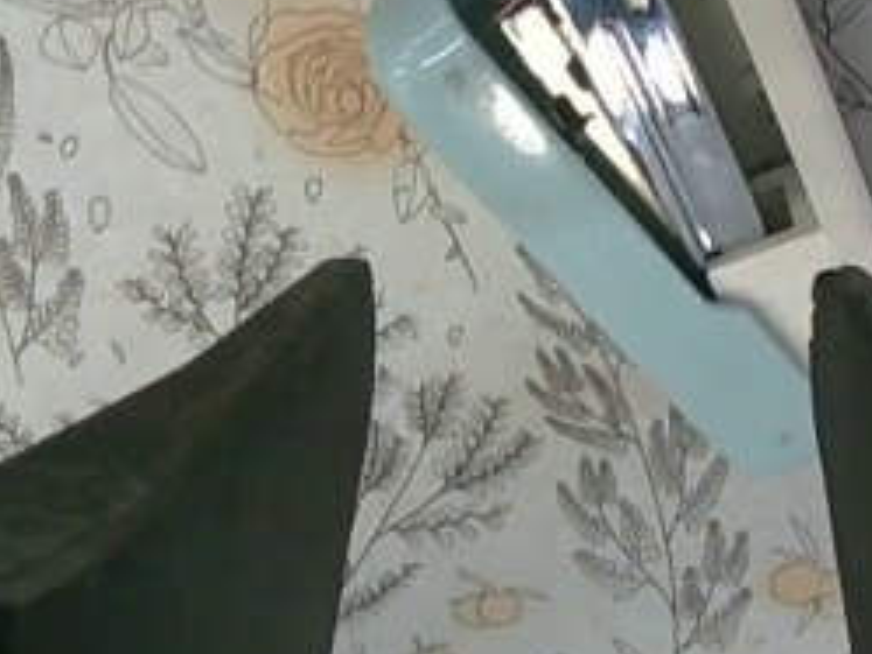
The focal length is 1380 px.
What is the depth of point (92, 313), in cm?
24.1
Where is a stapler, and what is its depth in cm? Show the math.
Location: (621, 85)
Endpoints: (530, 247), (831, 97)
Size in pixels = √((831 − 530)² + (247 − 97)²) = 336 px
Real size ≈ 4.9 cm
Depth = focal length × real size ÷ size in pixels = 1380 × 4.9 ÷ 336 = 20.1 cm
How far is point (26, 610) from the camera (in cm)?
6.2
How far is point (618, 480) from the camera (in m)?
0.26
